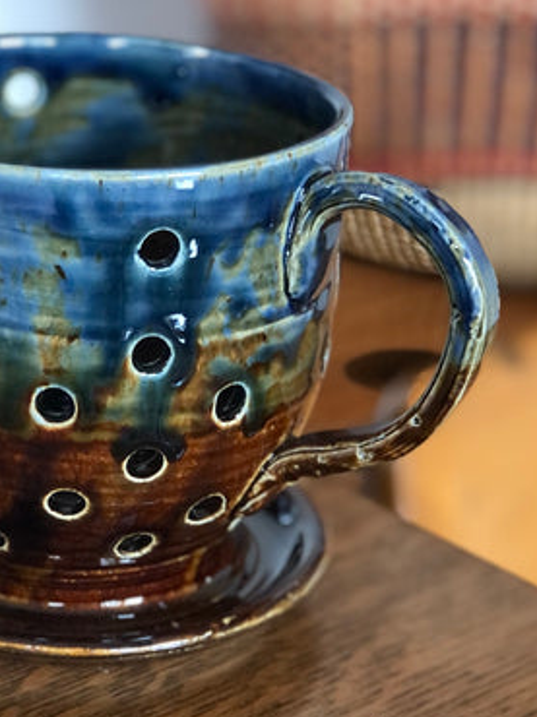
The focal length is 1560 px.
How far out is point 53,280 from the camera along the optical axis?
0.32 m

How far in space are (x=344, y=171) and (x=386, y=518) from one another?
0.15m

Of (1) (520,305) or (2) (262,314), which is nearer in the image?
(2) (262,314)

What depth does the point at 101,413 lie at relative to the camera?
0.33m

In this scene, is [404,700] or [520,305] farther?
[520,305]

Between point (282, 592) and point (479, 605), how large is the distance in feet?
0.20

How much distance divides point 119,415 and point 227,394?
0.08ft

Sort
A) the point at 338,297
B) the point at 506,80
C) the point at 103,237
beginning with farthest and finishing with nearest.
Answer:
the point at 506,80, the point at 338,297, the point at 103,237

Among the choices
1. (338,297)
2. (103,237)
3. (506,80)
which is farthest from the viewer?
(506,80)

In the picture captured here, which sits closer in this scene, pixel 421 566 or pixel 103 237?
pixel 103 237

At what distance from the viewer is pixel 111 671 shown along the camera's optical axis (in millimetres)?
370

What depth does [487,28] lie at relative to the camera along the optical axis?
868mm

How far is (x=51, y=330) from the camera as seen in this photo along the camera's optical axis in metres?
0.33

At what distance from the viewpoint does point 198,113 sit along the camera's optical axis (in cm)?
42

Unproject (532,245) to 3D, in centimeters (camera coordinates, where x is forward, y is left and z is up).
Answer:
(93, -16, 7)

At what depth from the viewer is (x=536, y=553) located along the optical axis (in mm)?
724

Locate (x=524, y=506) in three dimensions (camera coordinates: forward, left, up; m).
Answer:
(0.72, -0.12, -0.07)

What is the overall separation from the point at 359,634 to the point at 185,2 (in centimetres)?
95

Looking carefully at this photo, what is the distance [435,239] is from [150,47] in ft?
0.40

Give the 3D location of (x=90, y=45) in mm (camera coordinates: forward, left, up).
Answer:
(421, 49, 85)

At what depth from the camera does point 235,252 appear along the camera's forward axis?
13.0 inches

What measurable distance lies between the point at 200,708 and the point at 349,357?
0.35ft

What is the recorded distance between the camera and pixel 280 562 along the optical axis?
1.34ft
